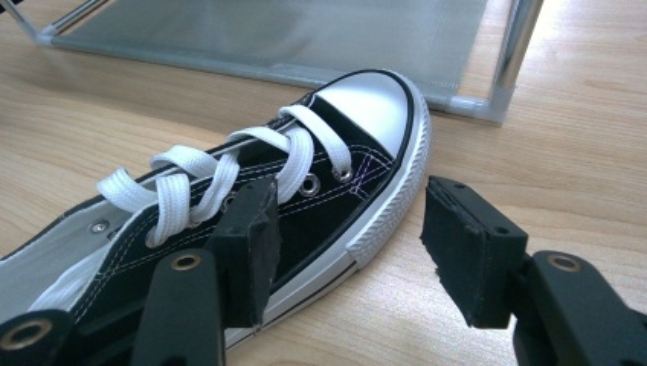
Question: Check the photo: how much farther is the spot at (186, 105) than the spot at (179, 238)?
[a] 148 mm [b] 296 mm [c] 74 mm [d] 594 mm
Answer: [a] 148 mm

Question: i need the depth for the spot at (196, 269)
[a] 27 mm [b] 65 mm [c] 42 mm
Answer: [b] 65 mm

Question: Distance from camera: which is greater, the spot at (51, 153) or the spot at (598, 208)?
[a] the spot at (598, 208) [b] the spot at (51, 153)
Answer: [b] the spot at (51, 153)

